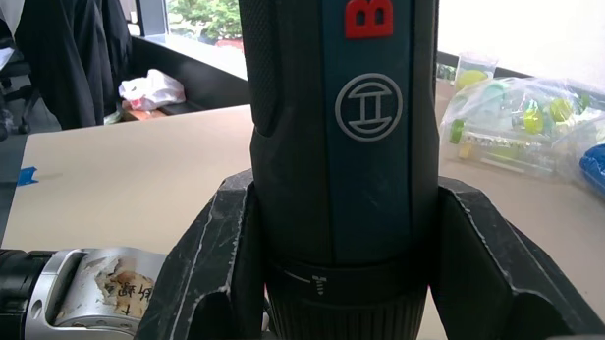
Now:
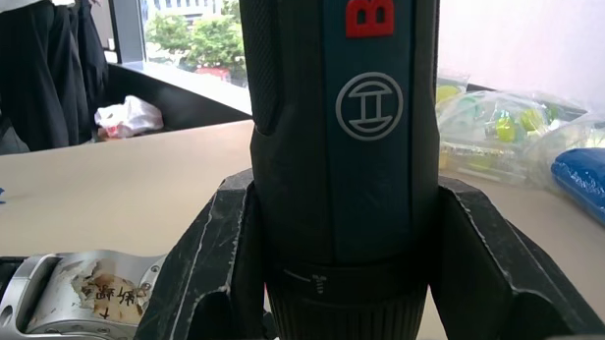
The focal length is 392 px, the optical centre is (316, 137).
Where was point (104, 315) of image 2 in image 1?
[126, 312]
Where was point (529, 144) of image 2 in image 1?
[558, 137]
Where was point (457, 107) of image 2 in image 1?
[483, 95]
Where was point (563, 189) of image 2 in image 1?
[591, 184]
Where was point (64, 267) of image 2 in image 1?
[88, 263]
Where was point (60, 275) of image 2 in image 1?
[85, 271]
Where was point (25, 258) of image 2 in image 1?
[53, 253]
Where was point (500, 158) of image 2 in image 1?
[526, 150]
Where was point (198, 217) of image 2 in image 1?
on the gripper
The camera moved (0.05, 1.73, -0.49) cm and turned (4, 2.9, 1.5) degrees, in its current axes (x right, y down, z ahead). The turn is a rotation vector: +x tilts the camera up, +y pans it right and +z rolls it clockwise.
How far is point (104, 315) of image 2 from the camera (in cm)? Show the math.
Same point in image 1: (126, 312)
Lens distortion: small
Corrected for the turn = (126, 312) rotated by (-4, -2.9, -1.5) degrees = (99, 357)
Shift in y = 357 - 315 = 42 px
Pixels from centre = 357 - 137 = 220 px
Depth = (focal length * move down - pixels from centre * move ahead) / shift = (392 * 1.73 - 220 * (-0.49)) / 42 = (678.16 - (-107.8)) / 42 = 785.96 / 42 = 18.7 cm
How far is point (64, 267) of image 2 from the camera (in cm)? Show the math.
Same point in image 1: (88, 263)
Lens distortion: small
Corrected for the turn = (88, 263) rotated by (-4, -2.9, -1.5) degrees = (58, 305)
Shift in y = 305 - 267 = 38 px
Pixels from centre = 305 - 137 = 168 px
Depth = (focal length * move down - pixels from centre * move ahead) / shift = (392 * 1.73 - 168 * (-0.49)) / 38 = (678.16 - (-82.32)) / 38 = 760.48 / 38 = 20.0 cm
